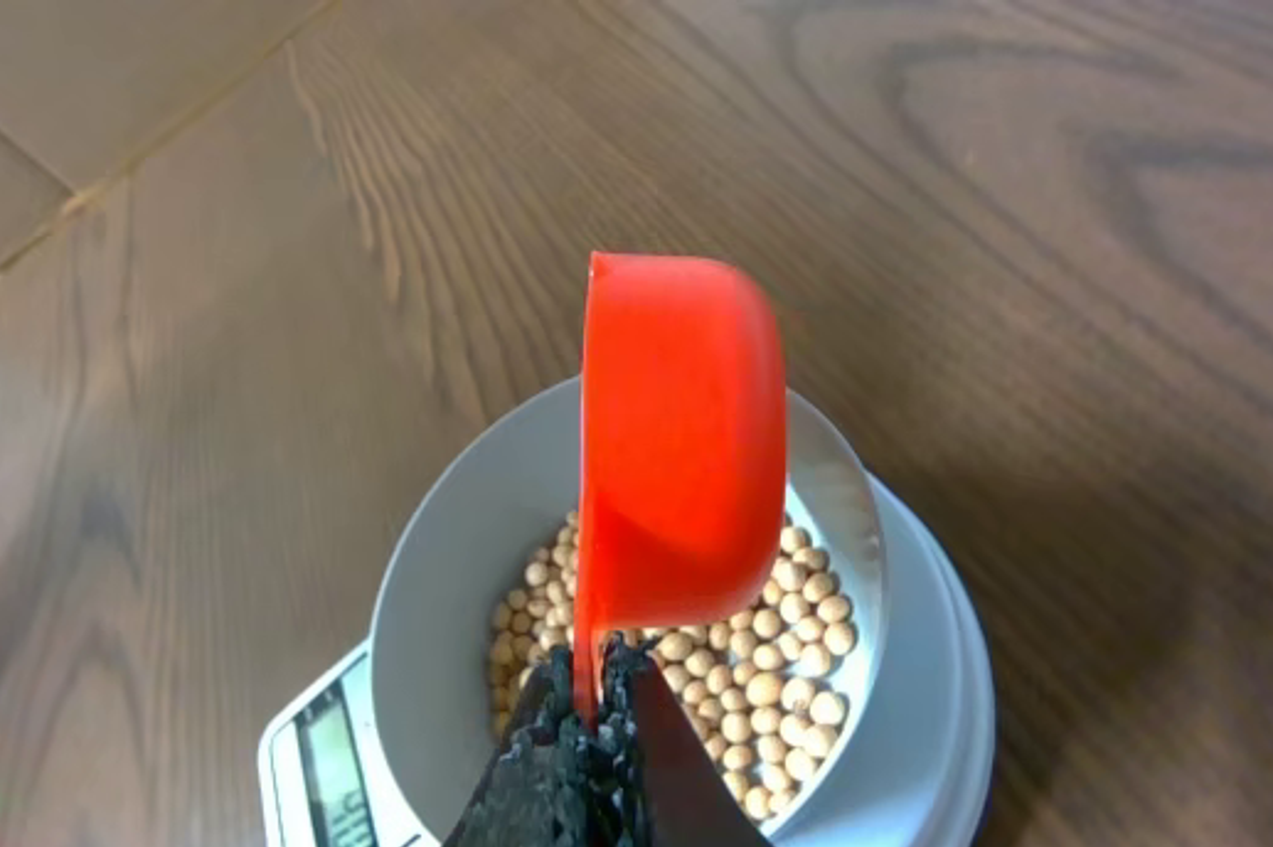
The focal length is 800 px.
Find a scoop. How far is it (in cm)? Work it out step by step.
Pixel: (685, 377)
Endpoints: (581, 486), (780, 493)
Apparent span = sqrt((780 - 581)^2 + (493 - 486)^2) = 199 px
Real span: about 2.5 cm
Distance = focal length * real span / apparent span = 800 * 2.5 / 199 = 10.1 cm
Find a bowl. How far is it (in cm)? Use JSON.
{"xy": [505, 493], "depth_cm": 21.8}
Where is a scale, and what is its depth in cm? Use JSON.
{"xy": [882, 828], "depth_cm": 16.2}
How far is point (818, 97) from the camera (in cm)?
35.7
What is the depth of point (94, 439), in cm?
50.9
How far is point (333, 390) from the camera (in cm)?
41.1
